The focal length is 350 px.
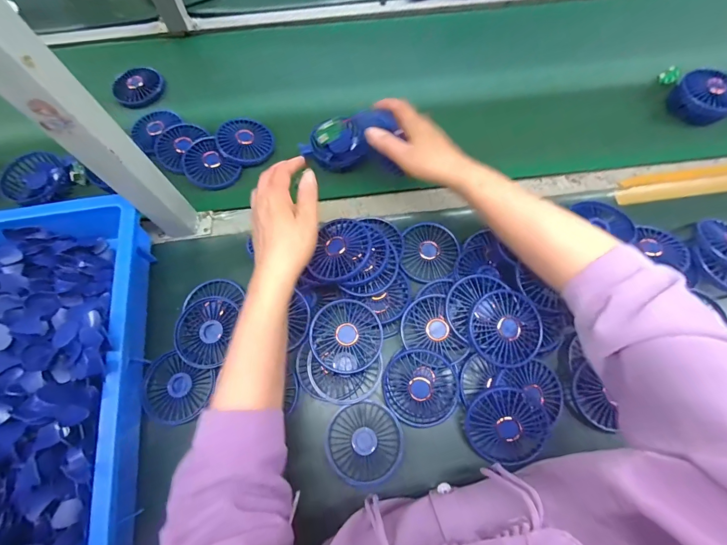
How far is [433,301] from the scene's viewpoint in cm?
44.3

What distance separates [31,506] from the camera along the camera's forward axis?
1.037 ft

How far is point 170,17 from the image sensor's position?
2.006ft

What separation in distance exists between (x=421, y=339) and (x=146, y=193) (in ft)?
1.203

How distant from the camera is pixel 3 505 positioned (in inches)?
12.28

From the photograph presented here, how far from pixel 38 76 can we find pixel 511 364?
51.1 centimetres

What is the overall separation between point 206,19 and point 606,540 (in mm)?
894

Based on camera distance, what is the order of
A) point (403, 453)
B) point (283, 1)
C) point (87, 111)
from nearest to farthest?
point (87, 111), point (403, 453), point (283, 1)

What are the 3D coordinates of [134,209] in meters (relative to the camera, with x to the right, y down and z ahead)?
(-0.288, -0.079, 0.438)

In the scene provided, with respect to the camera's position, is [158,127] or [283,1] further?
[283,1]

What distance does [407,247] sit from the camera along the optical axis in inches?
19.01

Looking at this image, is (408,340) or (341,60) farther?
(341,60)

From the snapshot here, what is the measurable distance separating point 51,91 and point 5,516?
1.190ft

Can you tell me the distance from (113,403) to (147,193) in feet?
0.751

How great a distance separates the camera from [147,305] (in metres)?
0.469

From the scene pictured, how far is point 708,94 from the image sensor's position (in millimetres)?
531

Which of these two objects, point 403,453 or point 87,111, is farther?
point 403,453

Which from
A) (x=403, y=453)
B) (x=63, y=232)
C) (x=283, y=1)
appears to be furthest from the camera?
(x=283, y=1)

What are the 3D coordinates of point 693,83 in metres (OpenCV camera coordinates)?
(0.503, -0.289, 0.544)

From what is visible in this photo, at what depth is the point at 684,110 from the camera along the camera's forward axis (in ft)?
1.831

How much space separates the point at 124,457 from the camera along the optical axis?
1.195ft

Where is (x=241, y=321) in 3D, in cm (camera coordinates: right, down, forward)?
(-11.6, 4.7, 33.4)

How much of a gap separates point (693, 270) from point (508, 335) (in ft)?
0.894
